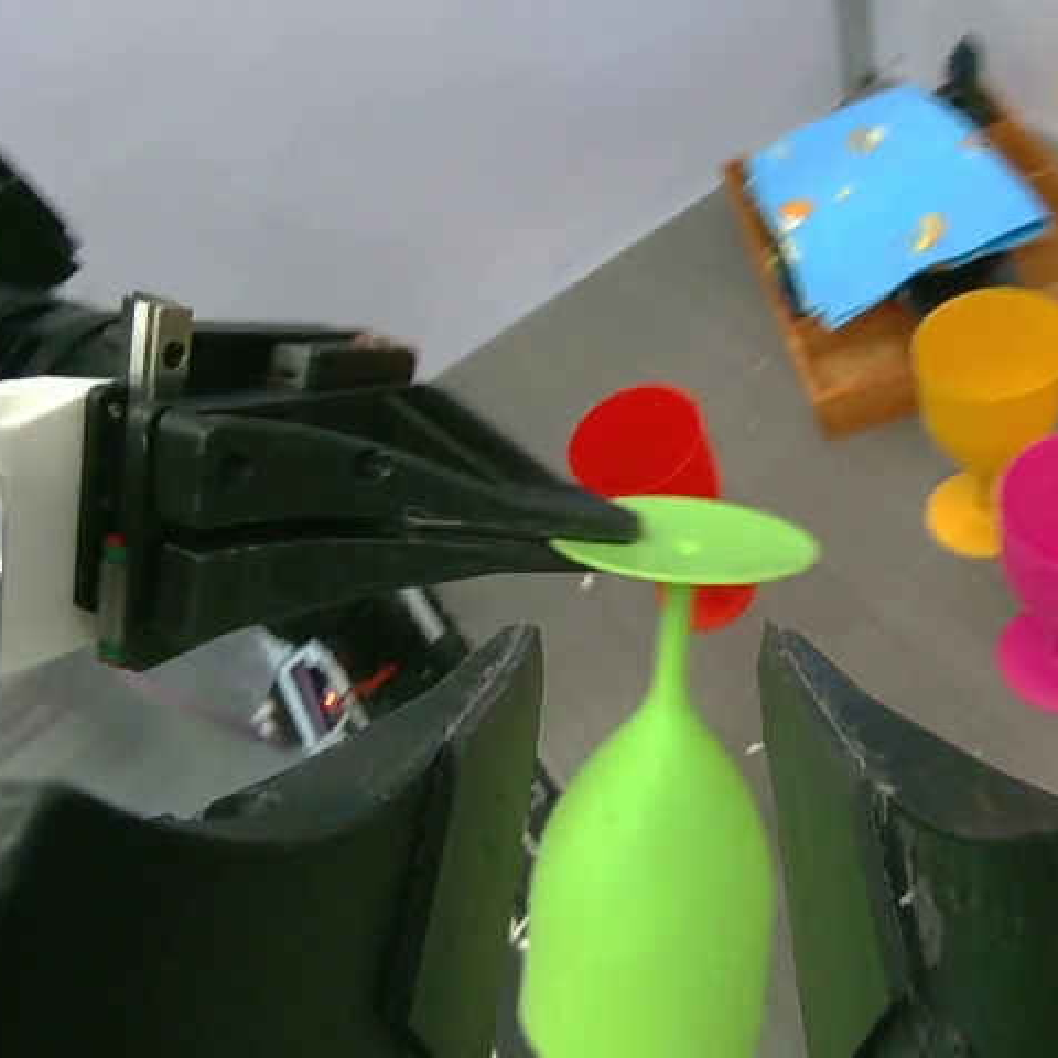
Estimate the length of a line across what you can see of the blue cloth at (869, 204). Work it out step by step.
Physical size ≈ 17.9 cm
Opposite edges: (781, 245), (991, 148)
Size in pixels = √((991 − 781)² + (245 − 148)²) = 231 px
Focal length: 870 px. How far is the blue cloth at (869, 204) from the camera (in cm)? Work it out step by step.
Depth = focal length × physical size ÷ size in pixels = 870 × 17.9 ÷ 231 = 67.4 cm
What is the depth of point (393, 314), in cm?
85.0
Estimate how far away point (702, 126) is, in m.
0.916
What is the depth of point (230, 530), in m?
0.184
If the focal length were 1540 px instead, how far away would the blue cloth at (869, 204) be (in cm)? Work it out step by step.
Depth = focal length × physical size ÷ size in pixels = 1540 × 17.9 ÷ 231 = 119.3 cm
